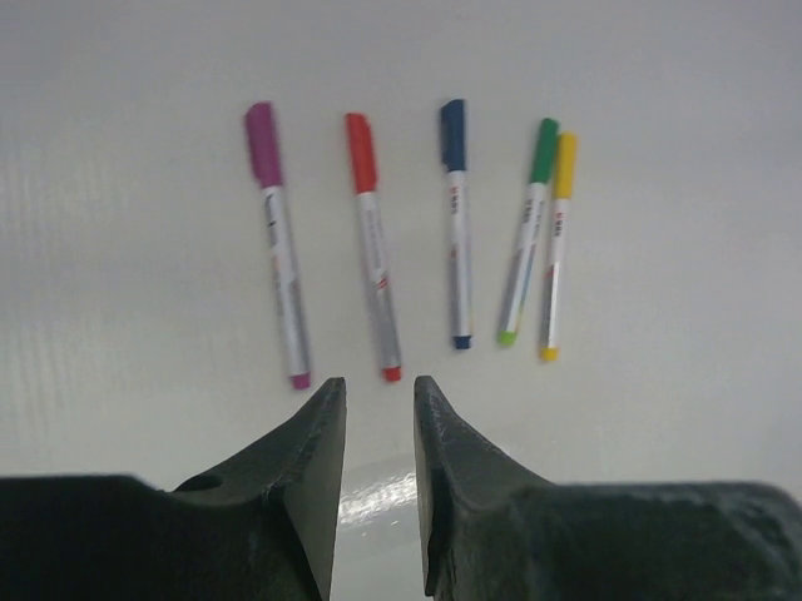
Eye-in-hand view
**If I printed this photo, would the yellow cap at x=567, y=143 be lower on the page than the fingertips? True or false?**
False.

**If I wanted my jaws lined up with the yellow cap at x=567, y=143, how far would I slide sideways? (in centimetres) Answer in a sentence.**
The off-center distance of the yellow cap at x=567, y=143 from the gripper centerline is 10.9 cm to the right.

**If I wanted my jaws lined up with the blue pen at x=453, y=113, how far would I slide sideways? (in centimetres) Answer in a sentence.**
The off-center distance of the blue pen at x=453, y=113 from the gripper centerline is 3.5 cm to the right.

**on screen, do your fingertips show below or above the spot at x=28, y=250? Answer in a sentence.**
In the image, the fingertips are below the spot at x=28, y=250.

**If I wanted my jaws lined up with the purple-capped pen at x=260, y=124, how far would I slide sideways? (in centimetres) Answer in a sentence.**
The off-center distance of the purple-capped pen at x=260, y=124 from the gripper centerline is 6.2 cm to the left.

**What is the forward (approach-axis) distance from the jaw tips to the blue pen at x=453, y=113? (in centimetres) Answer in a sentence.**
The approach depth from the fingertips to the blue pen at x=453, y=113 is about 18.2 cm.

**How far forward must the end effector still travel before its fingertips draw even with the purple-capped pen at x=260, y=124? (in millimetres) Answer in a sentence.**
Along the gripper's pointing direction, the purple-capped pen at x=260, y=124 lies ahead of the fingertips by 142 mm.

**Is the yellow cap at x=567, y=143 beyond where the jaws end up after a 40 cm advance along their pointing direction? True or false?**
false

